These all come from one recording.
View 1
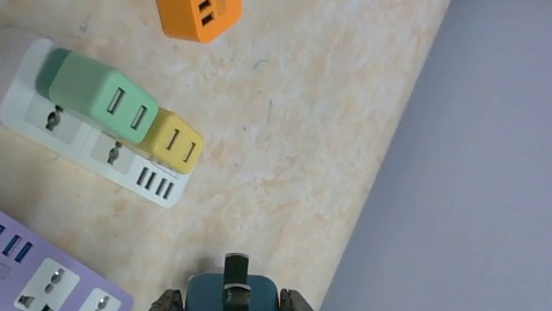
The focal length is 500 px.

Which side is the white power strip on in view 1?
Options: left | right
left
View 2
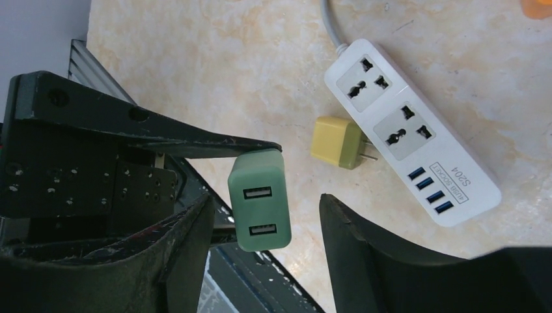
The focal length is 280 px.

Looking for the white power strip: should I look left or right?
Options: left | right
right
